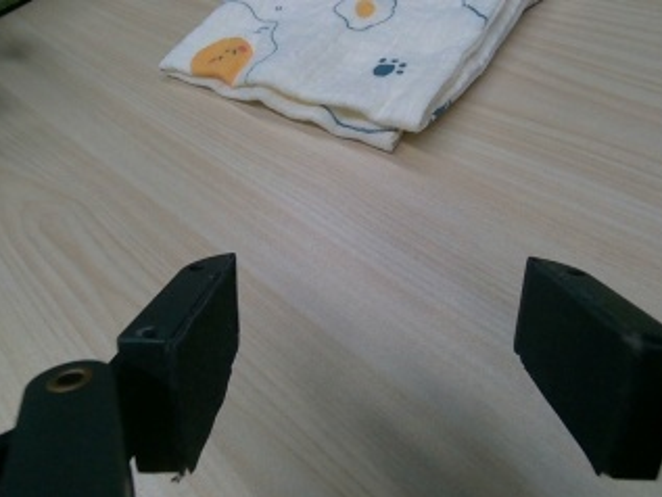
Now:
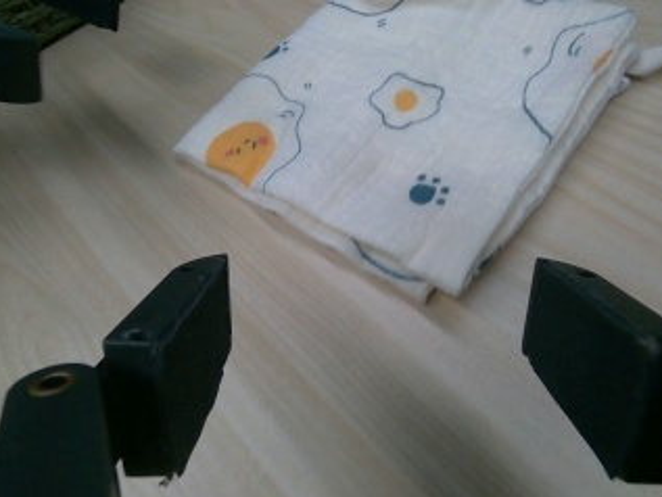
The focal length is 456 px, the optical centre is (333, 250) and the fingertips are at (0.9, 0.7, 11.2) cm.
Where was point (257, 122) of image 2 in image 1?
[236, 37]
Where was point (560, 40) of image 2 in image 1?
out of view
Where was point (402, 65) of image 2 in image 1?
out of view
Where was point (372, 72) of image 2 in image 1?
out of view
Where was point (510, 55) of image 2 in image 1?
out of view
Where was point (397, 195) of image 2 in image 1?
[363, 73]
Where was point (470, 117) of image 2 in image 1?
[420, 16]
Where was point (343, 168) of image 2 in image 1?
[315, 57]
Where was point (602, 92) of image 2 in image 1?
out of view
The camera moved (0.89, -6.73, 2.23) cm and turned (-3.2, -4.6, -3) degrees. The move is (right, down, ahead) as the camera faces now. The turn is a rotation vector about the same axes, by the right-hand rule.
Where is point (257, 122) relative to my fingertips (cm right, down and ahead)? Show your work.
In image 1: (236, 37)
Lens distortion: small
Corrected for the turn = (236, 37) rotated by (3.2, 4.6, 3) degrees = (284, 4)
Shift in y = 4 - 122 = -118 px
Pixels from centre = 4 - 250 = -246 px
Depth = (focal length * move down - pixels from centre * move ahead) / shift = (456 * (-6.73) - (-246) * 2.23) / (-118) = (-3068.88 - (-548.58)) / (-118) = -2520.3 / (-118) = 21.4 cm
Right of the camera = (x - centre x) * depth / focal length = (257 - 333) * 21.4 / 456 = -3.6 cm
Down from the camera = (y - centre y) * depth / focal length = (122 - 250) * 21.4 / 456 = -6.0 cm
Offset = (right, down, depth) - fingertips = (-3.6, -6.0, 21.4) - (0.9, 0.7, 11.2) = (-4.5, -6.7, 10.2) cm
Between the fingers? no
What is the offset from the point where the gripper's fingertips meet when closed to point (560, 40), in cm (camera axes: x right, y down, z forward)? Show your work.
In image 1: out of view, so can't triangulate
Depth ~ 18.7 cm
Right of the camera = (x - centre x) * depth / focal length = (560 - 333) * 18.7 / 456 = 9.3 cm
Down from the camera = (y - centre y) * depth / focal length = (40 - 250) * 18.7 / 456 = -8.6 cm
Offset = (right, down, depth) - fingertips = (9.3, -8.6, 18.7) - (0.9, 0.7, 11.2) = (8.4, -9.3, 7.5) cm
Between the fingers? no
